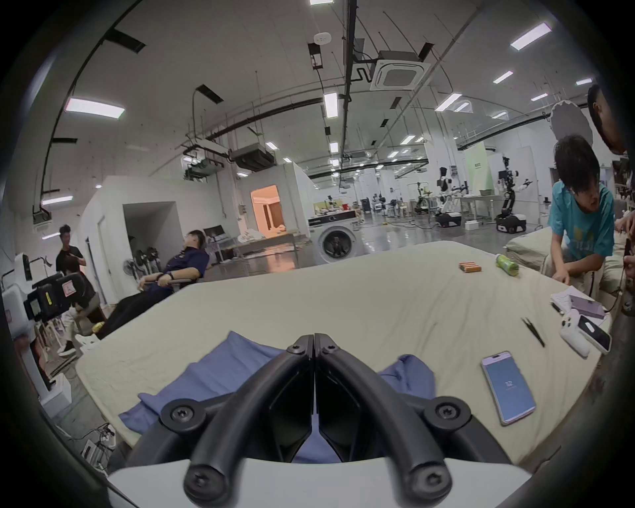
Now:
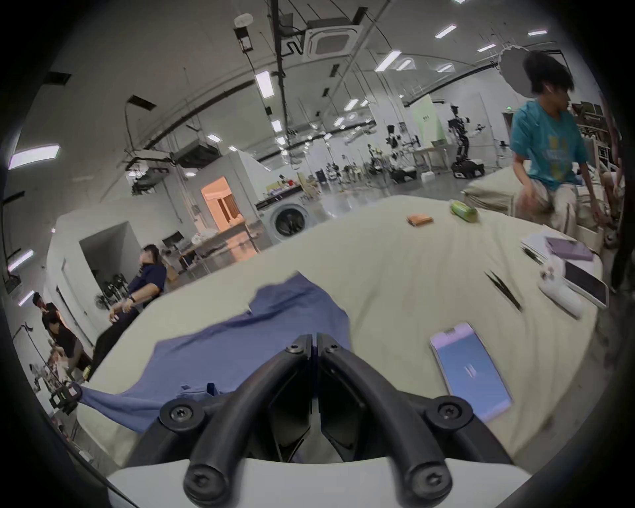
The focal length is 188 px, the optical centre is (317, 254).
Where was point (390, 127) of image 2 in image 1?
[443, 169]
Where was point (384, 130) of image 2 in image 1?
[435, 171]
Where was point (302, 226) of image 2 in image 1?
[347, 251]
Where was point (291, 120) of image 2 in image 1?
[347, 144]
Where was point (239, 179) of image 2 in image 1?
[289, 191]
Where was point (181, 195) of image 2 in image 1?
[231, 192]
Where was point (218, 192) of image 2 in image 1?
[265, 198]
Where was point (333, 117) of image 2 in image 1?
[387, 149]
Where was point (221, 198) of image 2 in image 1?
[267, 205]
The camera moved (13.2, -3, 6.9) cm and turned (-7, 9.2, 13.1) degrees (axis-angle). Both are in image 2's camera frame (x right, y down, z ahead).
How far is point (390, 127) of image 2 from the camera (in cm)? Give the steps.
Match in image 1: (443, 169)
Lens distortion: too large to triangulate
Depth by eye ~ 387.5 cm
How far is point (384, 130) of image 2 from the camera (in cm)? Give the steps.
Match in image 1: (435, 171)
Lens distortion: too large to triangulate
Depth by eye ~ 571.1 cm
